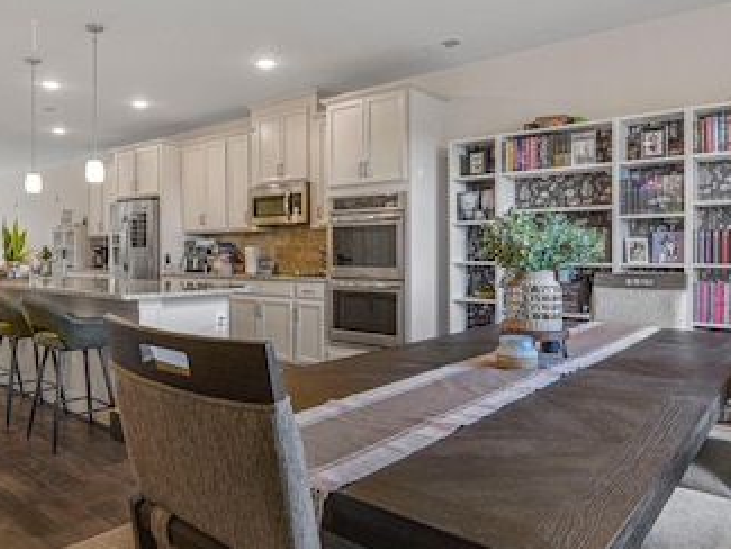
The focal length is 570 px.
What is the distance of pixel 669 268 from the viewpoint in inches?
149

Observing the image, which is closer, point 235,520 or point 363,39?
point 235,520

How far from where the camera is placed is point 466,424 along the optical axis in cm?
125

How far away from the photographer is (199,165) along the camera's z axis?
620 centimetres

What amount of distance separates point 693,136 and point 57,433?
403 cm

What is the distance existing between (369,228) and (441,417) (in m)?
3.40

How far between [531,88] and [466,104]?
520 millimetres

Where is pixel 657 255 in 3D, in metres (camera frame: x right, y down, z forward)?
(1.78, -0.13, 3.79)

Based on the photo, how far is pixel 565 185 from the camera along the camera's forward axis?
13.7 ft

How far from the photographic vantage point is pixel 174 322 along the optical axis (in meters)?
3.39

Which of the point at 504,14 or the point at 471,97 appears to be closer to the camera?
the point at 504,14

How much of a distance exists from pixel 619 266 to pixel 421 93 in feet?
6.30

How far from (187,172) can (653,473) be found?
20.0 feet

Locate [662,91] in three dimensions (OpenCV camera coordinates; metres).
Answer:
(1.89, -1.20, 3.94)

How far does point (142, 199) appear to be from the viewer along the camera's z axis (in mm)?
6515

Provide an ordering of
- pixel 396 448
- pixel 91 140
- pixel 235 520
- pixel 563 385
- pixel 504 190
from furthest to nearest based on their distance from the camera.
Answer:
pixel 91 140 > pixel 504 190 > pixel 563 385 > pixel 396 448 > pixel 235 520

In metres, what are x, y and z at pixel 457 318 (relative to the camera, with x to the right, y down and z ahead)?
(0.68, 0.33, 4.59)

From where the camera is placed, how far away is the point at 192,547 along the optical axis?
865mm

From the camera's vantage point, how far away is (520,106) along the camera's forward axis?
4463 millimetres

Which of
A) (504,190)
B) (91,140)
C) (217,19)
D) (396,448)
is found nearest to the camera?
(396,448)

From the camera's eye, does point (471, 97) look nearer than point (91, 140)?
Yes

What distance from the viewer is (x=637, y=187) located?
386 cm

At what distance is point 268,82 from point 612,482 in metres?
4.64
